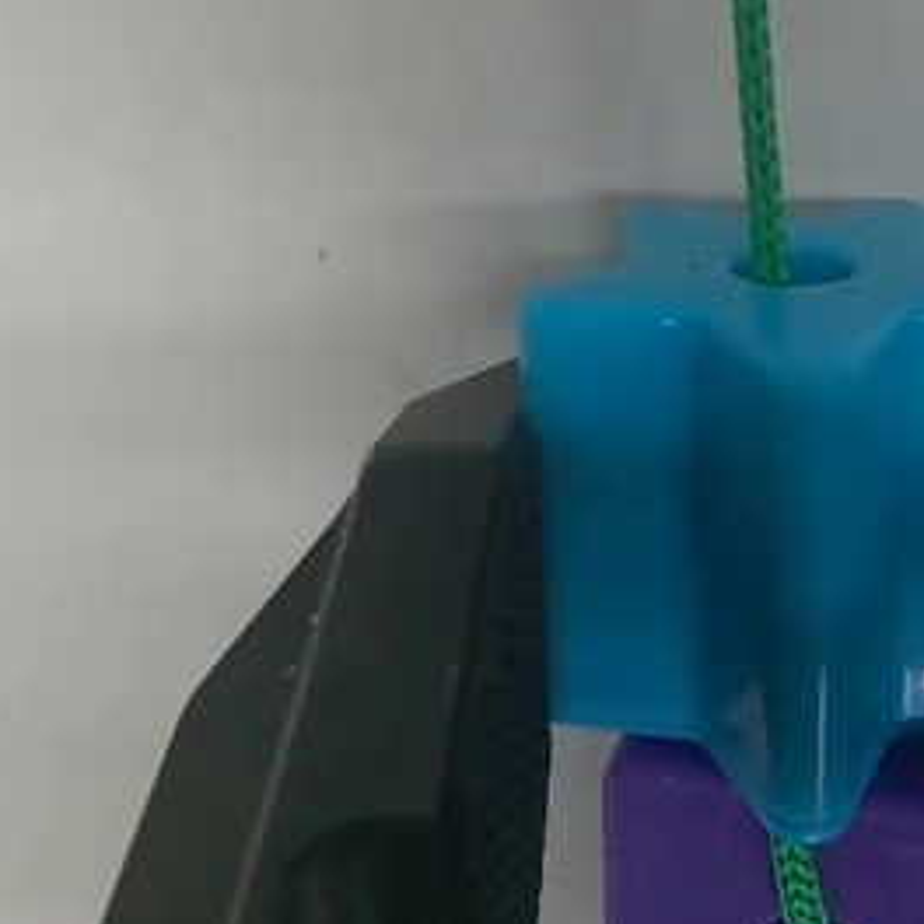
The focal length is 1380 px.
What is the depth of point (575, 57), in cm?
9.6
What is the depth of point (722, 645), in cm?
8.1
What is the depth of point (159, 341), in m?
0.111
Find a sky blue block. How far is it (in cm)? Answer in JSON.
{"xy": [799, 474], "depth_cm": 7.3}
